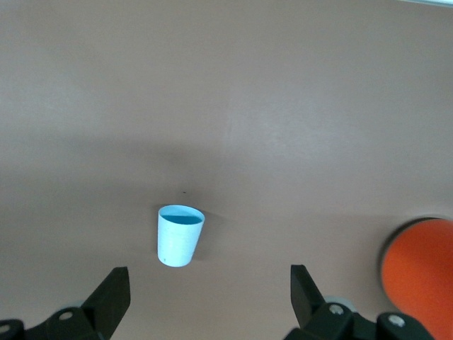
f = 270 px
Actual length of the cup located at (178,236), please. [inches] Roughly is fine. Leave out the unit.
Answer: 4
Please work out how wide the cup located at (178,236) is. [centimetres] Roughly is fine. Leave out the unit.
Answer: 7
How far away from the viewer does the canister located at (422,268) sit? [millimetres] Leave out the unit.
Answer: 393
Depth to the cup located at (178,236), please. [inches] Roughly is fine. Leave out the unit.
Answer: 17
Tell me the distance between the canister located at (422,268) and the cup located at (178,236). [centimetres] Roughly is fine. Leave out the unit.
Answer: 36
